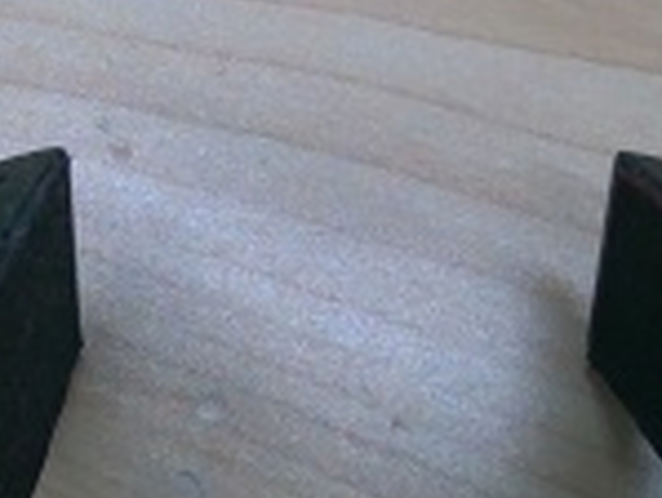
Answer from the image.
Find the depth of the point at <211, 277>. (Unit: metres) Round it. 0.11 metres
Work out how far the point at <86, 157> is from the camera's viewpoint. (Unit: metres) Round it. 0.12 metres
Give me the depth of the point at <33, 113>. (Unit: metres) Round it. 0.12 metres
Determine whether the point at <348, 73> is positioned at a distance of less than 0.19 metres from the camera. yep
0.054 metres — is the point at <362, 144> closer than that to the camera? nope
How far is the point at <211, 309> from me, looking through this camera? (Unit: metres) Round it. 0.11 metres
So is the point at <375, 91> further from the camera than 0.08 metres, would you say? yep
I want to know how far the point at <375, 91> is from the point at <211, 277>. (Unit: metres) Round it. 0.03 metres
